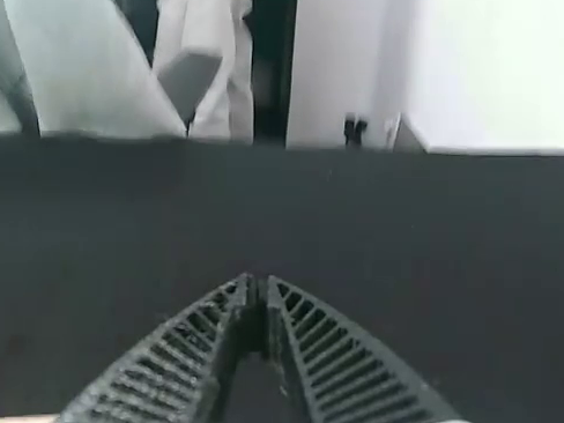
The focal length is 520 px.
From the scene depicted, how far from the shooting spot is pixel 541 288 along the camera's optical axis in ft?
1.000

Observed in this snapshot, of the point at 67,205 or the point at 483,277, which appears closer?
the point at 483,277

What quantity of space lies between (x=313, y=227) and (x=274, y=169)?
0.231ft

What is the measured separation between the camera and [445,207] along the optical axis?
36.2 centimetres

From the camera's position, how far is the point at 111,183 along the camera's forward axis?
14.63 inches

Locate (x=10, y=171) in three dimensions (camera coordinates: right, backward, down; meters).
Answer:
(-0.193, -0.380, -0.029)

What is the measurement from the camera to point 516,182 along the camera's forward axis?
0.390 meters

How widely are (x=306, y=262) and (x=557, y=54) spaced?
579mm

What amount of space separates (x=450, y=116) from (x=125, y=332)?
0.883 m

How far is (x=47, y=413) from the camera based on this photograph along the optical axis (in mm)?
237

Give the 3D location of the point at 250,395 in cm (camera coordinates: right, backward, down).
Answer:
(-1.5, -24.5, 8.5)

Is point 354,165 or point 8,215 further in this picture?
point 354,165

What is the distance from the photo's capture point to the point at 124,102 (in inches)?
18.31

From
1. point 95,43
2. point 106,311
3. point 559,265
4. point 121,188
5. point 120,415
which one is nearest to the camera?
point 120,415

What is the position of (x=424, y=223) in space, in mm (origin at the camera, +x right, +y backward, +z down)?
(95, -348, 8)

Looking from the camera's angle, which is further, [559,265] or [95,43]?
[95,43]

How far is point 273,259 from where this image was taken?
0.316 meters

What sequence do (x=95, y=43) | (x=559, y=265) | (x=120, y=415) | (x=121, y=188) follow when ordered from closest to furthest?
1. (x=120, y=415)
2. (x=559, y=265)
3. (x=121, y=188)
4. (x=95, y=43)

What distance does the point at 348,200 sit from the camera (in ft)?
1.197

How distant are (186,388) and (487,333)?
0.228 metres

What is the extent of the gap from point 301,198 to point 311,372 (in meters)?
0.274

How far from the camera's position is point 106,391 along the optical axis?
0.087 m

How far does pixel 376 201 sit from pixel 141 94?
0.238 m
